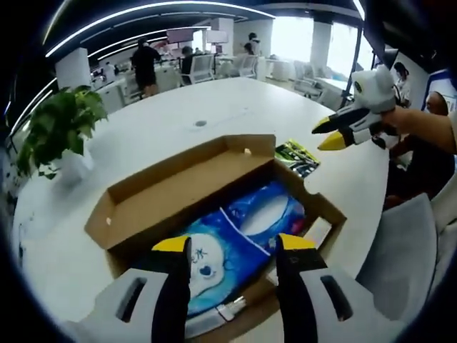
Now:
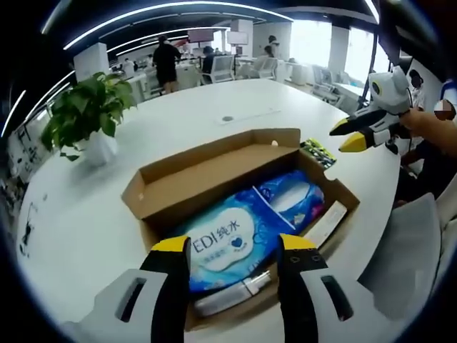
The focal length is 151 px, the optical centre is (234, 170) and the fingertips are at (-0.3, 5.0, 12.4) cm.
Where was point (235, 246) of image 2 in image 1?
[204, 274]
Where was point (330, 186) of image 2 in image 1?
[312, 201]
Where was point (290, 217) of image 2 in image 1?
[265, 240]
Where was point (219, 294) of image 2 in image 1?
[194, 320]
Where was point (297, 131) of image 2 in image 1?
[271, 137]
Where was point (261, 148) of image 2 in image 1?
[233, 157]
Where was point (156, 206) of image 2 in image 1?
[123, 234]
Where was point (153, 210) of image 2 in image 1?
[120, 239]
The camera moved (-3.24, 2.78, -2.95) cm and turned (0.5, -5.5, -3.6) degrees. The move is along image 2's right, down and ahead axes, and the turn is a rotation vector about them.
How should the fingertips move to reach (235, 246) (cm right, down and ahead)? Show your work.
Same point in image 1: (204, 274)
Lens distortion: too large to triangulate
Depth: about 19.1 cm
Right of the camera: about 0.2 cm
Down from the camera: about 10.5 cm
From the fingertips = (right, down, depth) - fingertips = (0.2, 10.5, 19.1) - (-0.3, 5.0, 12.4) = (0.5, 5.5, 6.7) cm
If I closed now, would that point be between the fingertips? no
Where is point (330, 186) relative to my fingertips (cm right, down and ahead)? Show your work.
Same point in image 1: (312, 201)
Lens distortion: noticeable, but triangulation still works here
Corrected for the turn = (312, 201) rotated by (-0.5, 5.5, 3.6) degrees = (329, 210)
Shift in y = 210 - 186 = 24 px
Pixels from centre = 210 - 170 = 40 px
Depth = (focal length * move down - pixels from centre * move ahead) / shift = (151 * 2.78 - 40 * (-2.95)) / 24 = (419.78 - (-118)) / 24 = 537.78 / 24 = 22.4 cm
Right of the camera: about 16.9 cm
Down from the camera: about 2.9 cm
From the fingertips = (right, down, depth) - fingertips = (16.9, 2.9, 22.4) - (-0.3, 5.0, 12.4) = (17.2, -2.1, 10.0) cm
If I closed now, would that point be between the fingertips? no
